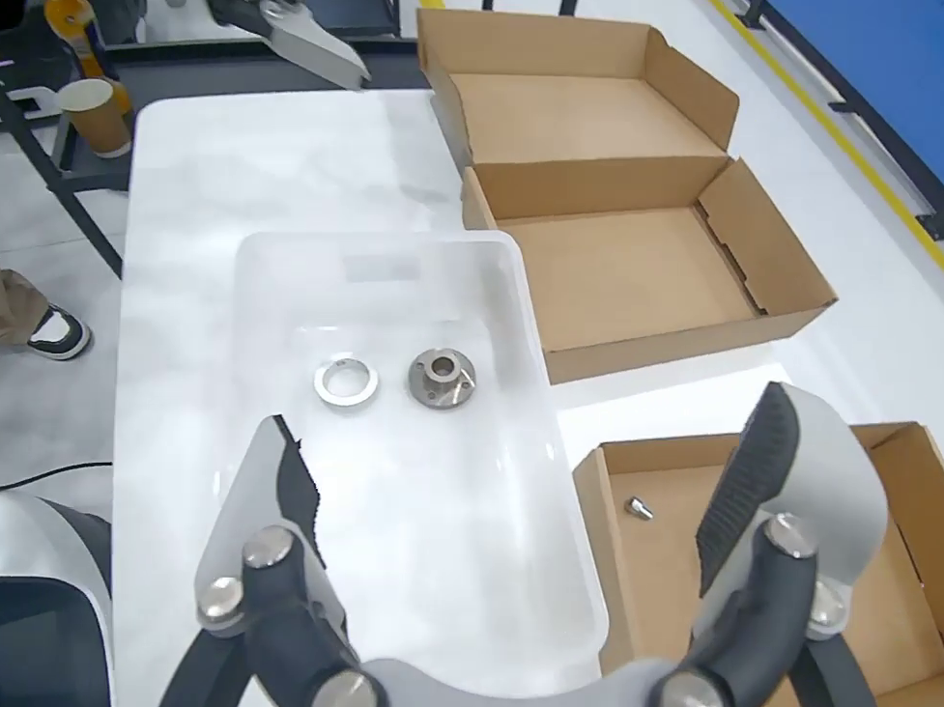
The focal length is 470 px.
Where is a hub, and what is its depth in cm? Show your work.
Position in the image: (438, 376)
Opposite edges: (407, 381), (475, 376)
Apparent size = √((475 - 407)² + (381 - 376)²) = 68 px
Actual size ≈ 5.4 cm
Depth = focal length × actual size / apparent size = 470 × 5.4 / 68 = 37.3 cm
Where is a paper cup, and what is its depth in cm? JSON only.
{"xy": [96, 116], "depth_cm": 63.1}
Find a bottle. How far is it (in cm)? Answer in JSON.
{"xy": [55, 4], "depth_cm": 57.8}
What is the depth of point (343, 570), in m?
0.315
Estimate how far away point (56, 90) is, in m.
1.027
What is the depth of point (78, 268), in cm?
94.0
